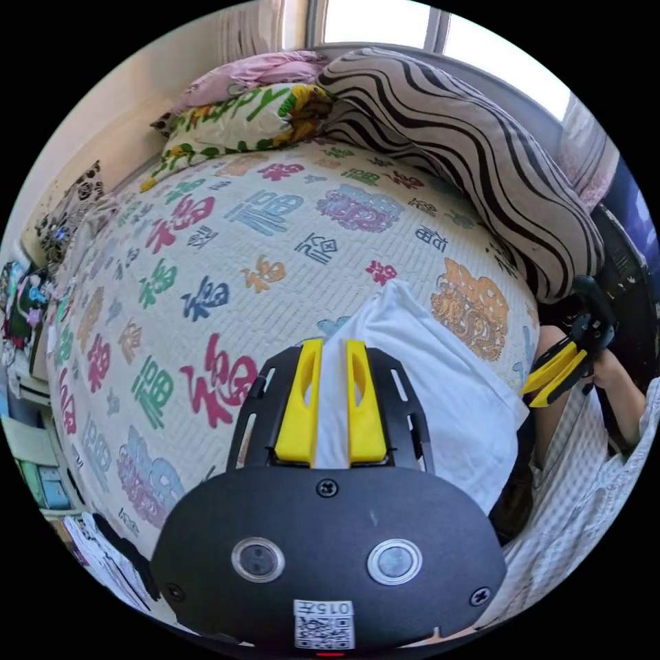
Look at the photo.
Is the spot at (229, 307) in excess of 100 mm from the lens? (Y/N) Y
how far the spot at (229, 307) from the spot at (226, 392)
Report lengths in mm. around 111 mm
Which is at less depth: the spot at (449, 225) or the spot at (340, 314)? the spot at (340, 314)
